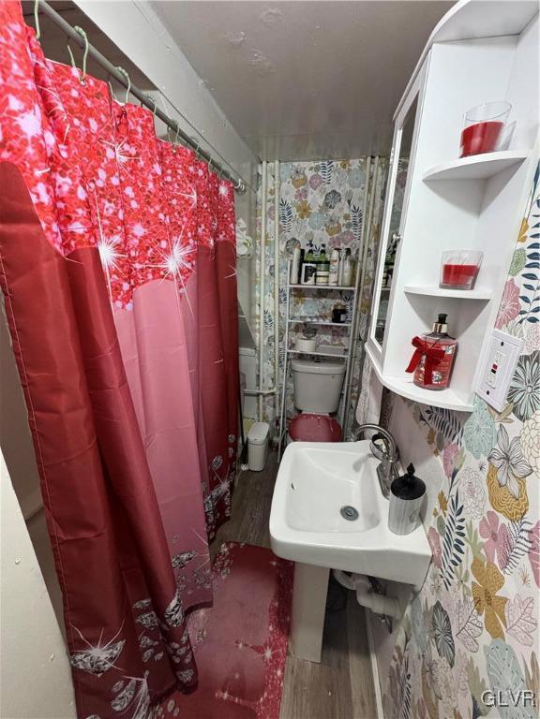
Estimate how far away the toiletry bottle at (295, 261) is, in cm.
210.0
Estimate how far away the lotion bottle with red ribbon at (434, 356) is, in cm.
75.5
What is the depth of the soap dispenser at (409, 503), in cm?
85.2
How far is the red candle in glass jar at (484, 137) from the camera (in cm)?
60.8
